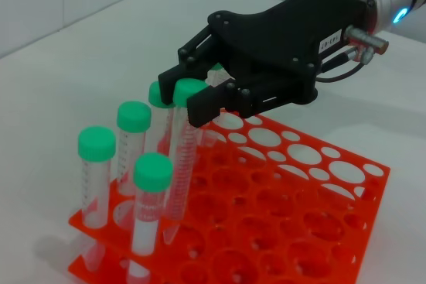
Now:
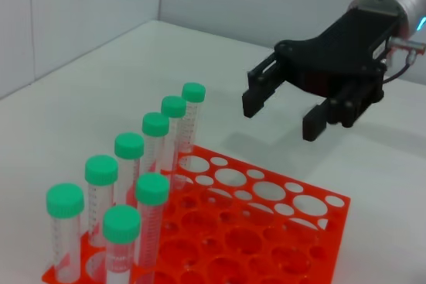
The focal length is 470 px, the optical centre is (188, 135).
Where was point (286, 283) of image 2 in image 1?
[317, 248]
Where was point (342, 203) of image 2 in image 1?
[381, 173]
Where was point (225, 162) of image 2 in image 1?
[259, 122]
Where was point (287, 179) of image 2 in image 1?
[324, 143]
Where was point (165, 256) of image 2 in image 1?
[193, 211]
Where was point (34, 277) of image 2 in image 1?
[61, 221]
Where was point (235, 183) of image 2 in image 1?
[269, 143]
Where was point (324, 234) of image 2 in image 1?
[359, 202]
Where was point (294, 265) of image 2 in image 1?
[326, 232]
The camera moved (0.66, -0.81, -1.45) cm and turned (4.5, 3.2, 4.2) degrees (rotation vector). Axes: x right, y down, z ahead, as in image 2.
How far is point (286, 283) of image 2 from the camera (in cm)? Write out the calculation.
In image 1: (317, 248)
Lens distortion: small
With the camera's turn undone = (317, 248) rotated by (-4.5, -3.2, -4.2) degrees = (301, 277)
Shift in x = 301 − 286 = 15 px
Pixels from centre = 301 − 188 = 113 px
Depth = (focal length × move right − pixels from centre × move ahead) ÷ shift = (470 × 0.66 − 113 × (-1.45)) ÷ 15 = (310.2 − (-163.85)) ÷ 15 = 474.05 ÷ 15 = 31.6 cm
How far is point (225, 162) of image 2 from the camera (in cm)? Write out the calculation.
In image 1: (259, 122)
Lens distortion: small
With the camera's turn undone = (259, 122) rotated by (-4.5, -3.2, -4.2) degrees = (233, 155)
Shift in x = 233 − 225 = 8 px, too small to triangulate
Depth ≈ 45.5 cm
